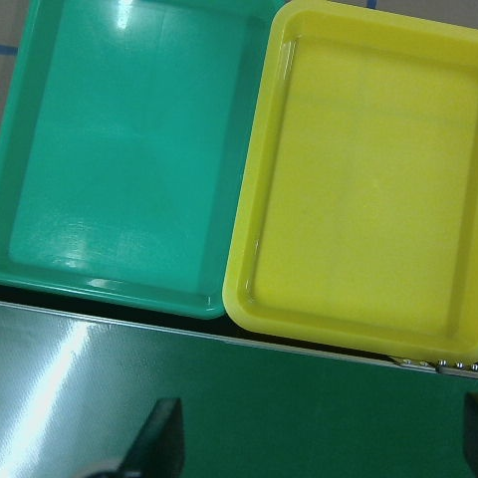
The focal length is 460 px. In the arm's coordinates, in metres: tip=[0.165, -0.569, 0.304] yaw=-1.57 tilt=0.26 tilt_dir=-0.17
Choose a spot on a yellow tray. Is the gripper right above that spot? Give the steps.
Yellow tray: at (370, 234)
Spot straight below the gripper: (289, 345)
Gap right in the picture ≈ 0.086 m
Gap up in the picture ≈ 0.104 m
Picture right, in the arm's axes = (cos(yaw), sin(yaw)) = (cos(-1.57), sin(-1.57)) = (0.001, -1.000)
Picture up, in the arm's axes = (-sin(yaw), cos(yaw)) = (1.000, 0.001)
Move = gap right × picture right + gap up × picture up = 0.086 × (0.001, -1.000) + 0.104 × (1.000, 0.001) = (0.104, -0.086) m
New position = tip + move = (0.165, -0.569) + (0.104, -0.086) = (0.269, -0.655) m
Length of the move = √(0.104² + (-0.086)²) = 0.135 m
Lined up (within 0.02 m)? 0.135 ≥ 0.02, so no
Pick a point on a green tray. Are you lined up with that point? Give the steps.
Green tray: at (110, 206)
Spot straight below the gripper: (289, 345)
Gap right in the picture ≈ -0.174 m
Gap up in the picture ≈ 0.136 m
Picture right, in the arm's axes = (cos(yaw), sin(yaw)) = (cos(-1.57), sin(-1.57)) = (0.001, -1.000)
Picture up, in the arm's axes = (-sin(yaw), cos(yaw)) = (1.000, 0.001)
Move = gap right × picture right + gap up × picture up = -0.174 × (0.001, -1.000) + 0.136 × (1.000, 0.001) = (0.136, 0.174) m
New position = tip + move = (0.165, -0.569) + (0.136, 0.174) = (0.301, -0.395) m
Length of the move = √(0.136² + 0.174²) = 0.221 m
Lined up (within 0.02 m)? 0.221 ≥ 0.02, so no
